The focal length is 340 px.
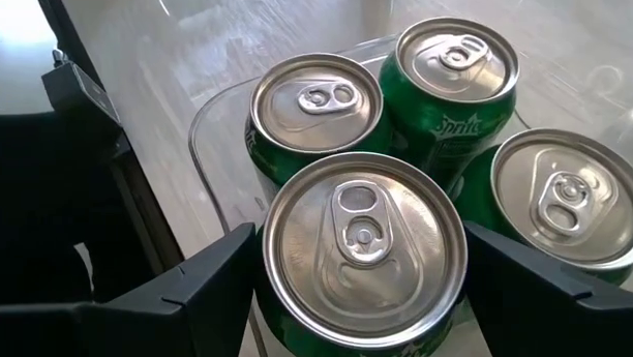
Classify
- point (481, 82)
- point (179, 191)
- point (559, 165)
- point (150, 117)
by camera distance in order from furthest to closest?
point (150, 117), point (179, 191), point (481, 82), point (559, 165)

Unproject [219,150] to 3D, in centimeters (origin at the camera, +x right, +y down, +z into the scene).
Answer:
(-8.1, -2.4, 28.6)

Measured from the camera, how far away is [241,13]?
374 mm

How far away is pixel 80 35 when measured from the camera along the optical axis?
36.7cm

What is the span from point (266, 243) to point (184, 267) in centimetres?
2.2

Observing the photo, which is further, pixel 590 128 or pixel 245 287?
pixel 590 128

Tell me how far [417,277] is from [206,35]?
356 mm

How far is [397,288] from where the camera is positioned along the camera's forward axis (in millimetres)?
83

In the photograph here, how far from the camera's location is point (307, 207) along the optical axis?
0.310 ft

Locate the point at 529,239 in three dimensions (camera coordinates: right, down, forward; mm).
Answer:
(71, 20, 109)

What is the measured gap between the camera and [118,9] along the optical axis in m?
0.39

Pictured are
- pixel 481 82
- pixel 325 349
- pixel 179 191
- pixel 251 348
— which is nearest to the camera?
pixel 325 349

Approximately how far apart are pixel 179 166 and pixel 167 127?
4.4 centimetres

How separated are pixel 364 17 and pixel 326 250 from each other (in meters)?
0.34

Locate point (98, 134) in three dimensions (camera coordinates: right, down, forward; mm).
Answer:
(-177, -36, 276)

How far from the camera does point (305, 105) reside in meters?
0.14

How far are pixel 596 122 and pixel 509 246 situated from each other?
0.29 m

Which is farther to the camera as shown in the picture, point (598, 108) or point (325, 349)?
point (598, 108)

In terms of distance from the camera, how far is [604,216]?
0.363ft

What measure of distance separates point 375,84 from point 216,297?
0.345 ft

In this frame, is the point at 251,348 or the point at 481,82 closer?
the point at 481,82

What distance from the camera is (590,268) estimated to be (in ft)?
0.33

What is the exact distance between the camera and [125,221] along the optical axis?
25.9 cm
